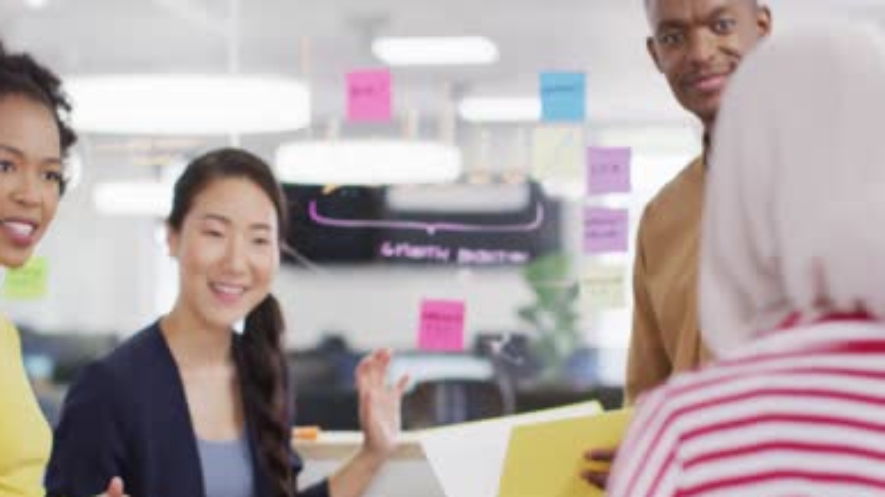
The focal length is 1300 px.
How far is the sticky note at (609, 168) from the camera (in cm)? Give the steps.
Opposite edges: (609, 147), (609, 194)
Physical size ≈ 12.7 cm
Apparent size = 194 − 147 = 47 px
Distance from the camera = focal length × physical size / apparent size = 1300 × 12.7 / 47 = 351.3 cm
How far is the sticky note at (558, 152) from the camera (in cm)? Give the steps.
Opposite edges: (559, 123), (559, 181)
Physical size ≈ 15.8 cm
Apparent size = 181 − 123 = 58 px
Distance from the camera = focal length × physical size / apparent size = 1300 × 15.8 / 58 = 354.1 cm
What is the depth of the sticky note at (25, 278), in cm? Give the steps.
Opposite edges: (3, 278), (48, 278)
Physical size ≈ 12.4 cm
Apparent size = 48 − 3 = 45 px
Distance from the camera = focal length × physical size / apparent size = 1300 × 12.4 / 45 = 358.2 cm
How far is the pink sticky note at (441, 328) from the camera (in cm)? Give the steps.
Opposite edges: (441, 298), (441, 352)
Physical size ≈ 14.7 cm
Apparent size = 352 − 298 = 54 px
Distance from the camera = focal length × physical size / apparent size = 1300 × 14.7 / 54 = 353.9 cm
